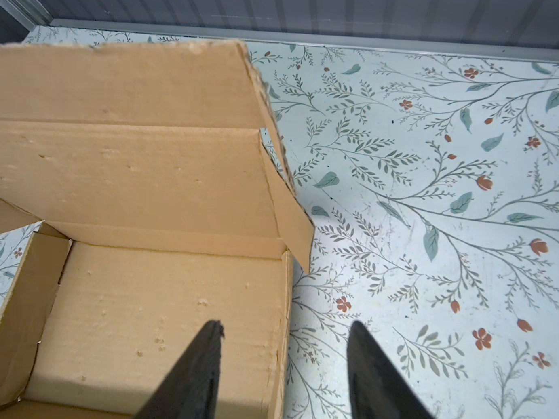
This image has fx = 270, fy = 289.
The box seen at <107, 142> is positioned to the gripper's left.
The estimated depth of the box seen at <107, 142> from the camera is 0.158m.
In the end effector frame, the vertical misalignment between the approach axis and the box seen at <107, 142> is 0.035m up.
